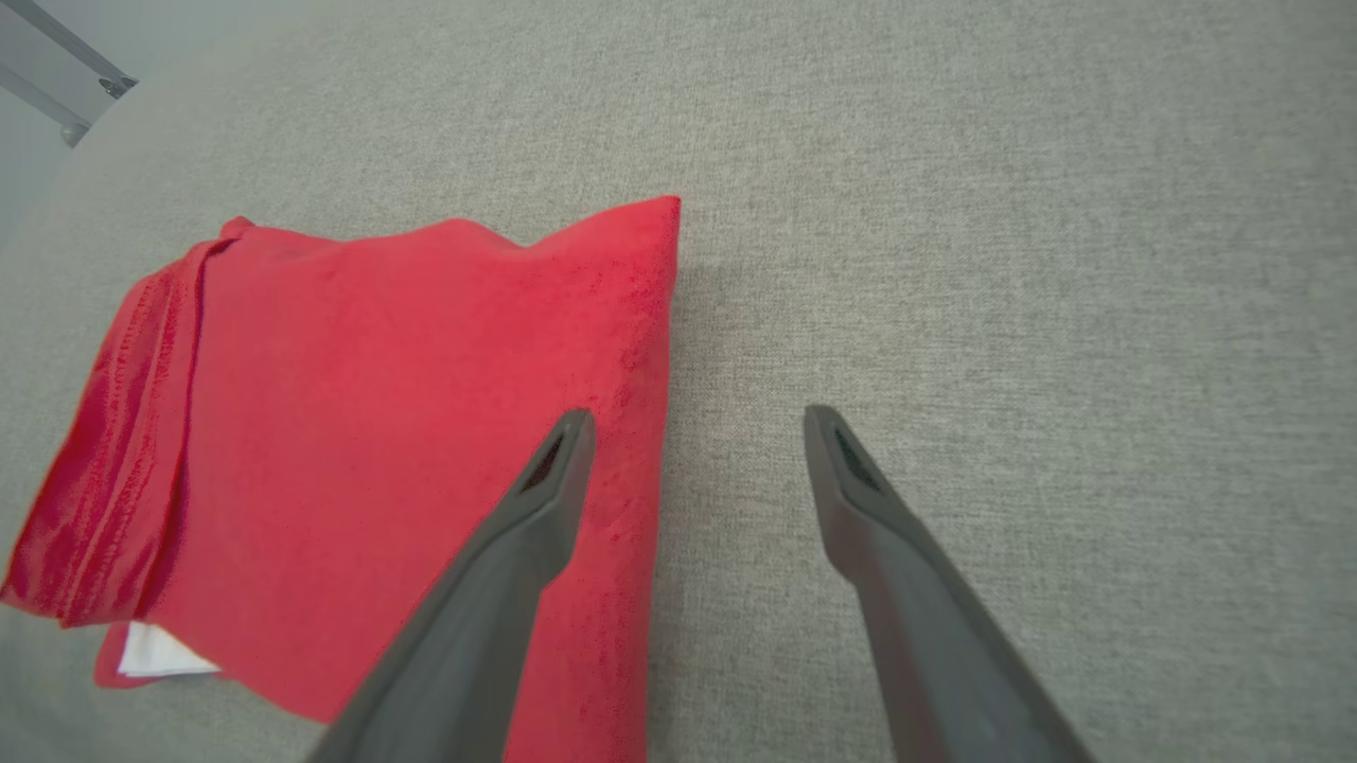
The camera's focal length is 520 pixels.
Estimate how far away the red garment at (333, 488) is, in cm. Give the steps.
Physical span: about 13.6 cm
Endpoints: (319, 718), (349, 241)
Apparent span = sqrt((349 - 319)^2 + (718 - 241)^2) = 478 px
Distance from the camera = focal length * physical span / apparent span = 520 * 13.6 / 478 = 14.8 cm
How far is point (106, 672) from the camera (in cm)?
16.7
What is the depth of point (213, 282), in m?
0.172
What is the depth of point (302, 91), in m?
0.296
